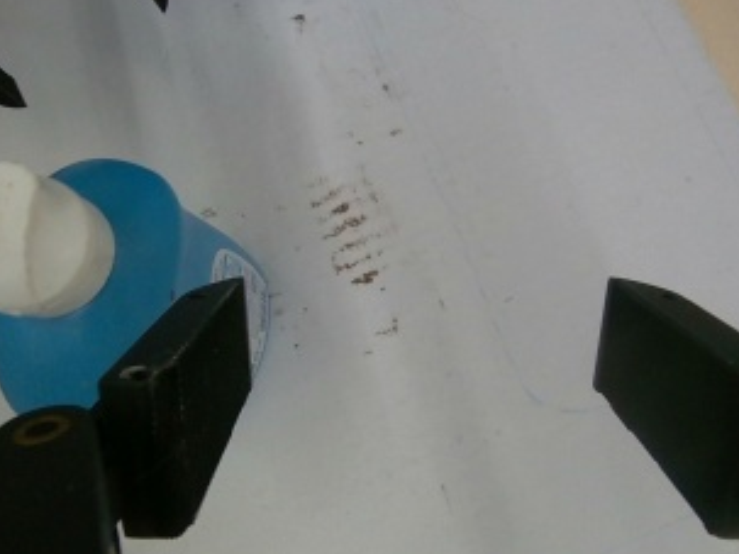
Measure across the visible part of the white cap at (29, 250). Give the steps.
Physical size ≈ 3.2 cm
Edges: (4, 311), (59, 183)
Size in pixels = √((59 - 4)² + (311 - 183)²) = 139 px
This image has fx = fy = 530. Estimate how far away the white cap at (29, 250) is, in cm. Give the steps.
Depth = focal length · physical size / size in pixels = 530 · 3.2 / 139 = 12.2 cm
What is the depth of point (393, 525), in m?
0.287
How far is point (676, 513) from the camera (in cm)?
29.0
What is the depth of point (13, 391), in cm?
14.6
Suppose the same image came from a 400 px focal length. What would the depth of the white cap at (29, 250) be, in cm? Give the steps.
Depth = focal length · physical size / size in pixels = 400 · 3.2 / 139 = 9.2 cm
